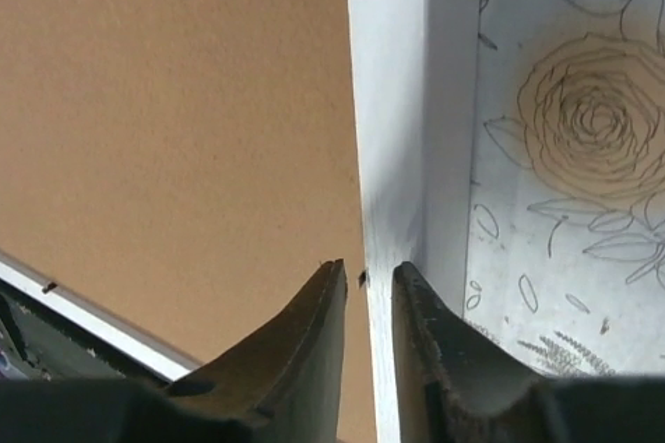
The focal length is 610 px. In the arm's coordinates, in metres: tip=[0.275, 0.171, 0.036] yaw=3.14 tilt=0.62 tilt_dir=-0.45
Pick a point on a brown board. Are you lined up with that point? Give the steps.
Brown board: at (62, 20)
Where the gripper would land if lowered straight down: (379, 259)
Offset right in the image ≈ -0.127 m
Offset up in the image ≈ 0.036 m
Image right, in the arm's axes = (cos(yaw), sin(yaw)) = (cos(3.14), sin(3.14)) = (-1.000, 0.002)
Image up, in the arm's axes = (-sin(yaw), cos(yaw)) = (-0.002, -1.000)
Move = offset right * image right + offset up * image up = -0.127 * (-1.000, 0.002) + 0.036 * (-0.002, -1.000) = (0.127, -0.036) m
Target = tip + move = (0.275, 0.171) + (0.127, -0.036) = (0.402, 0.135) m
Distance to move = sqrt(0.127^2 + (-0.036)^2) = 0.132 m
Lined up (within 0.02 m)? 0.132 >= 0.02, so no
